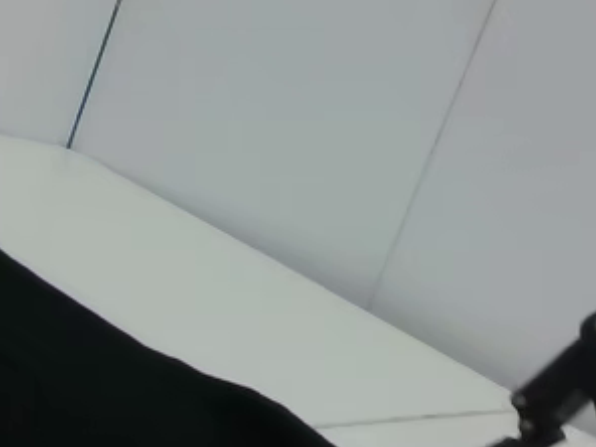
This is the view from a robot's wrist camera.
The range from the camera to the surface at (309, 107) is 1092 mm.
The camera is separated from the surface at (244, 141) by 1124 mm.
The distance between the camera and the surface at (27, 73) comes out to 1154 mm.
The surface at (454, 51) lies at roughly 1023 mm from the camera.
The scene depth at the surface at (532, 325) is 989 mm.
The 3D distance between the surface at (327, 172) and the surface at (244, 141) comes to 90 mm.
